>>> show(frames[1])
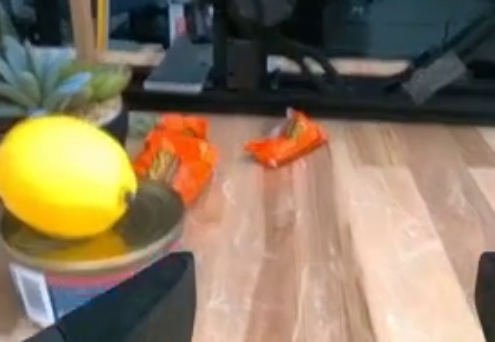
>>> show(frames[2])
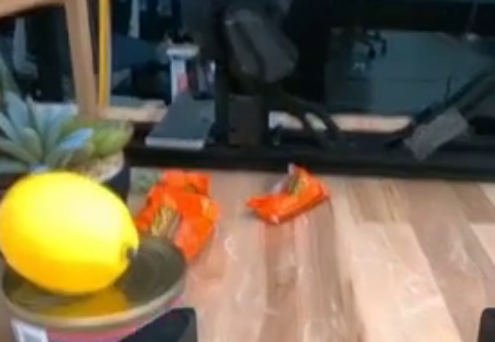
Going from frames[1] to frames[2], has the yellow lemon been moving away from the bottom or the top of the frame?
The top.

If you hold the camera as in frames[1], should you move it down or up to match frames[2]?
Up.

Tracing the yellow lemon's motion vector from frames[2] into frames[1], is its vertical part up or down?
Up.

